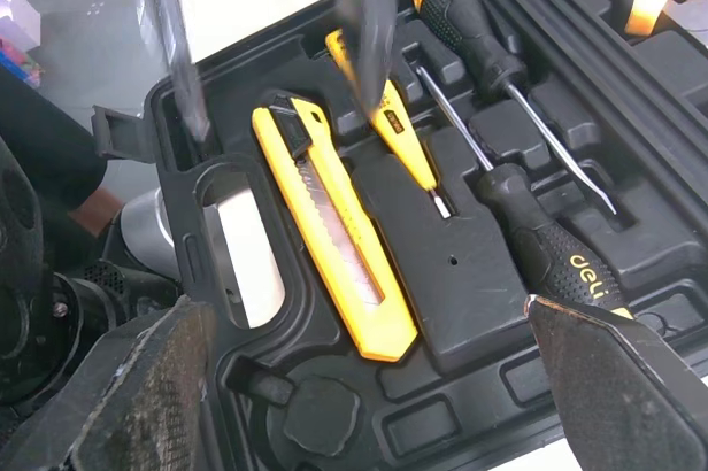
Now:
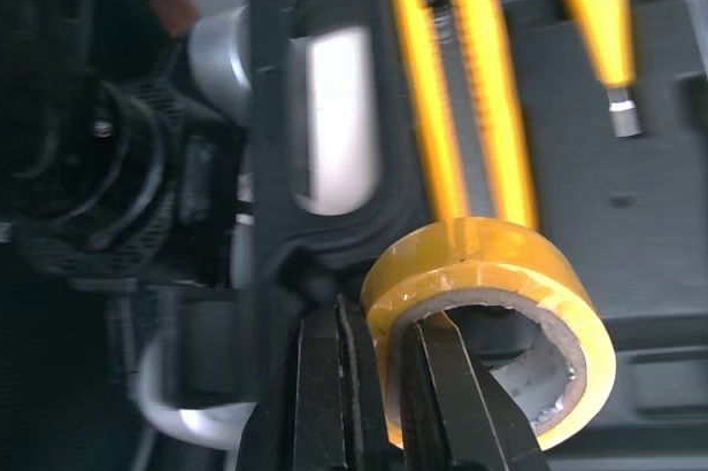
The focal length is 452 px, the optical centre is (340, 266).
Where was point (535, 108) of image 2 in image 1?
[381, 215]
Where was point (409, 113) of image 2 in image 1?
[298, 239]
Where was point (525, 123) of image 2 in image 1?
[378, 226]
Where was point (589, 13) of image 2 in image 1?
[399, 147]
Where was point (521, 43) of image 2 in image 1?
[361, 175]
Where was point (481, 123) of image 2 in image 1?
[348, 234]
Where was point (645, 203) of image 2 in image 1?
[468, 258]
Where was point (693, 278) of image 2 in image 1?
[513, 299]
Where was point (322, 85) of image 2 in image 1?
[233, 235]
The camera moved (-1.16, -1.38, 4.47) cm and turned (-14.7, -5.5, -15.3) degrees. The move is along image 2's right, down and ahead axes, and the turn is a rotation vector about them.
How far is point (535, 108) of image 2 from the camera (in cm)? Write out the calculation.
Same point in image 1: (381, 215)
Lens distortion: small
Corrected for the turn = (381, 215) rotated by (14.7, 5.5, 15.3) degrees = (458, 111)
Shift in x = 458 − 535 = -77 px
Pixels from centre = 458 − 340 = 118 px
Depth = (focal length × move right − pixels from centre × move ahead) / shift = (452 × (-1.16) − 118 × 4.47) / (-77) = (-524.32 − 527.46) / (-77) = -1051.78 / (-77) = 13.7 cm
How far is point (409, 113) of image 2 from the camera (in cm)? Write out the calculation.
Same point in image 1: (298, 239)
Lens distortion: small
Corrected for the turn = (298, 239) rotated by (14.7, 5.5, 15.3) degrees = (365, 115)
Shift in x = 365 − 409 = -44 px
Pixels from centre = 365 − 340 = 25 px
Depth = (focal length × move right − pixels from centre × move ahead) / shift = (452 × (-1.16) − 25 × 4.47) / (-44) = (-524.32 − 111.75) / (-44) = -636.07 / (-44) = 14.5 cm
